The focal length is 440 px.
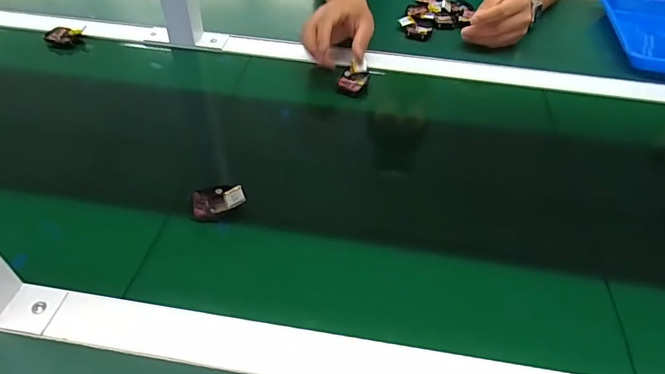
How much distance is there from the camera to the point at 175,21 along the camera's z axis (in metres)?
0.61

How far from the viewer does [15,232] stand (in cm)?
38.5

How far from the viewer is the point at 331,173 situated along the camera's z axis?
666 mm

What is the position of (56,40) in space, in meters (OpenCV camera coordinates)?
(-0.394, -0.210, 0.625)

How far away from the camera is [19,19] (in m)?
0.65

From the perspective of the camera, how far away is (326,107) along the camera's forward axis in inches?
25.05

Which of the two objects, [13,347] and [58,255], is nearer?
[13,347]

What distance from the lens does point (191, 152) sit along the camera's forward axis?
0.73 m

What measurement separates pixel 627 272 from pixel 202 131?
113.3cm

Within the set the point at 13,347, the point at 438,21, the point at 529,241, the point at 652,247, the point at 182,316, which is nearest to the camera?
the point at 13,347

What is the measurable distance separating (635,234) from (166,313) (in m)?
1.21

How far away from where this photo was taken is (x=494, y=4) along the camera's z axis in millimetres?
634

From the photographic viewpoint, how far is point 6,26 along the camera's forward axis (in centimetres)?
61.7

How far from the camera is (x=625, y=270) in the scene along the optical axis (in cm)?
118.4

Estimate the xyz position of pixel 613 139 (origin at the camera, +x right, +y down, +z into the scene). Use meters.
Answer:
(0.720, -0.123, 1.150)

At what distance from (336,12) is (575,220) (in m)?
1.02

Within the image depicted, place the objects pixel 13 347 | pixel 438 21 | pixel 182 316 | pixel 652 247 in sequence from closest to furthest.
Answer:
pixel 13 347, pixel 182 316, pixel 438 21, pixel 652 247

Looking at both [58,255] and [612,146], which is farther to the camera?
[612,146]

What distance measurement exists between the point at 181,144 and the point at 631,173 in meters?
1.10

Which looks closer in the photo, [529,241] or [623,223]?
[623,223]

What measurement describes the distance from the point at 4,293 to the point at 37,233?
2.87 inches

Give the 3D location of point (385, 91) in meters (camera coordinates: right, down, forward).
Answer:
(0.135, -0.247, 1.148)

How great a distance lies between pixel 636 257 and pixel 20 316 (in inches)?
51.90
